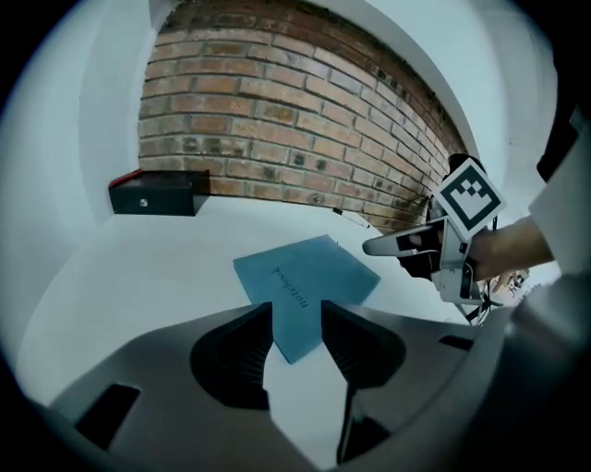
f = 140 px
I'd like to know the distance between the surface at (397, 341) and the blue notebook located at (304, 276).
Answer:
The direct distance between the surface at (397, 341) and the blue notebook located at (304, 276) works out to 18.2 cm.
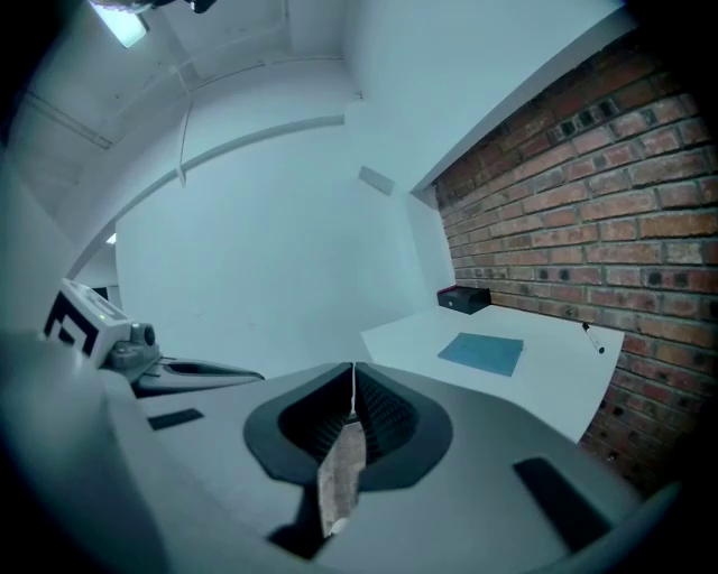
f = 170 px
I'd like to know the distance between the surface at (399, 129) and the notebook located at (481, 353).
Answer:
The direct distance between the surface at (399, 129) and the notebook located at (481, 353) works out to 108.3 cm.
